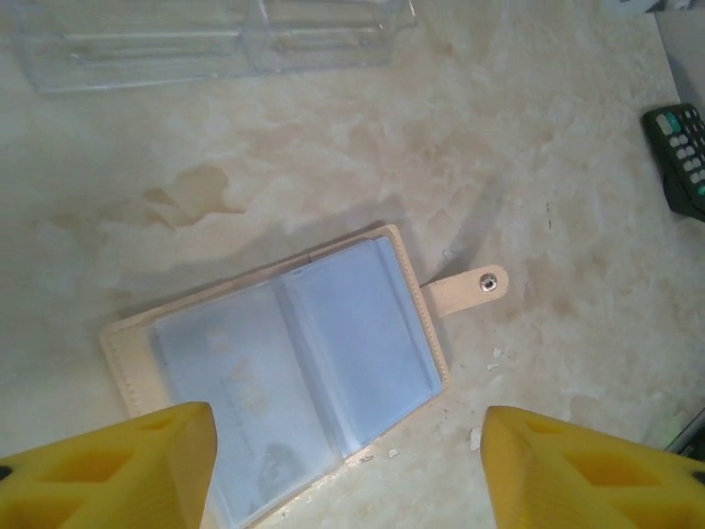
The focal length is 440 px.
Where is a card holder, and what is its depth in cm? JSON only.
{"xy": [288, 376], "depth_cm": 20.9}
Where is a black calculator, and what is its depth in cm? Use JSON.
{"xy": [682, 154], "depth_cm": 44.2}
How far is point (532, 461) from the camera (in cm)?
7.0
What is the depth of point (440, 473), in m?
0.25
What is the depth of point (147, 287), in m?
0.19
